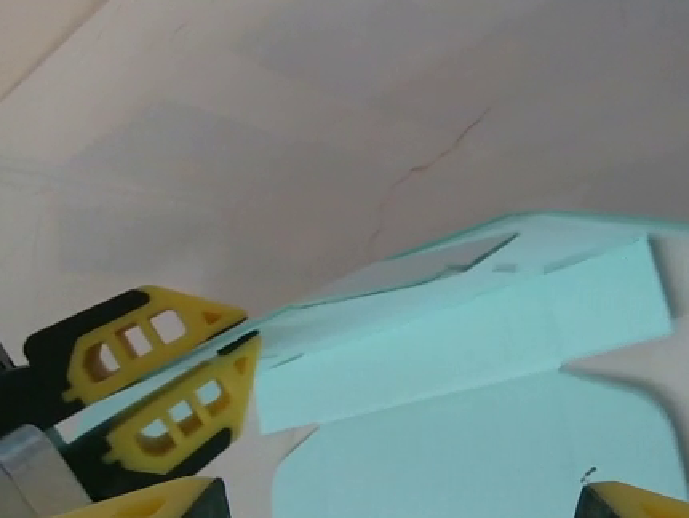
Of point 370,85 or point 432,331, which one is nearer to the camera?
point 432,331

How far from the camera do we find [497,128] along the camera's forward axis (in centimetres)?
26.8

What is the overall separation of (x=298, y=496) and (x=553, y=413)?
0.160 meters

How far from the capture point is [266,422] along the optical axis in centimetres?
35.9

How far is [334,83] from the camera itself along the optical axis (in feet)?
1.122

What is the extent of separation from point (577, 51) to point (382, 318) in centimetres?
13.6

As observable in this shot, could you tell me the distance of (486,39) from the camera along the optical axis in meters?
0.276

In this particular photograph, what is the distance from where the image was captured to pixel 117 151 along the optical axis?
0.511 m

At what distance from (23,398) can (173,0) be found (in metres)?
0.364

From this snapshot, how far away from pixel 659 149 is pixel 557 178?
0.040 m

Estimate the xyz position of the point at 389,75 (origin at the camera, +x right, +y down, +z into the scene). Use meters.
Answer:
(0.023, -0.091, 0.315)

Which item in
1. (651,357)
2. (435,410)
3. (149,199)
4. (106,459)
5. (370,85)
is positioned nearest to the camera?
(106,459)

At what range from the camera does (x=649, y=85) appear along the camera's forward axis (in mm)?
224

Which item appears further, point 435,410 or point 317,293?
point 317,293

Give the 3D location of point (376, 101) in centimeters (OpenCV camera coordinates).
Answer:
(1.7, -7.9, 32.0)

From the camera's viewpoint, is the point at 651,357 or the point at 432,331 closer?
the point at 651,357

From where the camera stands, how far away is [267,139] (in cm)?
37.9

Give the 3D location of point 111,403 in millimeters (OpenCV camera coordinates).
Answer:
(-73, 46, 200)

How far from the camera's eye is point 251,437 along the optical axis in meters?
0.368

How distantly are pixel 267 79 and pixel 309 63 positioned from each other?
36 millimetres

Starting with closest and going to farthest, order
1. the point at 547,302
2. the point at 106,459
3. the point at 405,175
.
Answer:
1. the point at 106,459
2. the point at 547,302
3. the point at 405,175

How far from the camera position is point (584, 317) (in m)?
0.233

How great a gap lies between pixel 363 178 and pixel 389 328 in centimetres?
7.9
